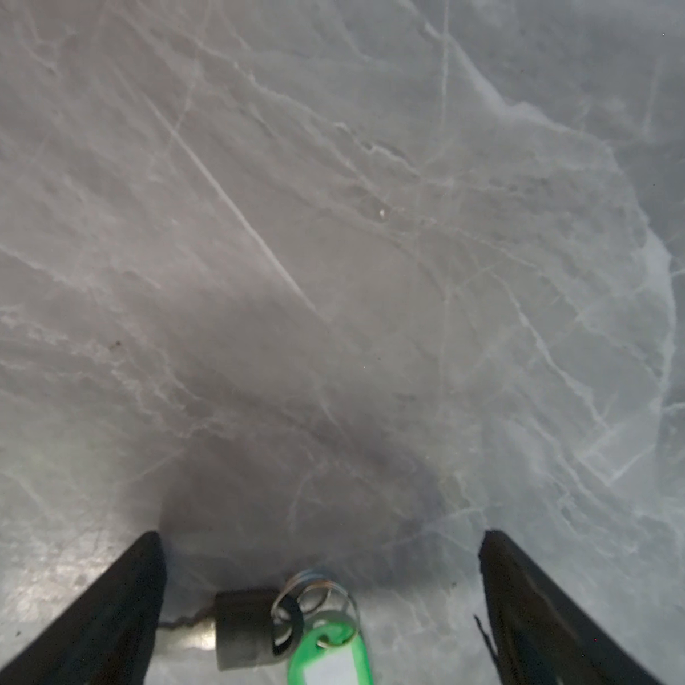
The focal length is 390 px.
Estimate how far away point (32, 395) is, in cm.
9.3
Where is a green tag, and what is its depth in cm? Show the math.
Pixel: (330, 662)
Endpoints: (293, 653), (366, 653)
Size in the image = 366 - 293 = 73 px
Real size: about 2.0 cm
Distance = focal length * real size / size in the image = 390 * 2.0 / 73 = 10.7 cm
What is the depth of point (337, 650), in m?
0.105
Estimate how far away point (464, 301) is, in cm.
11.0
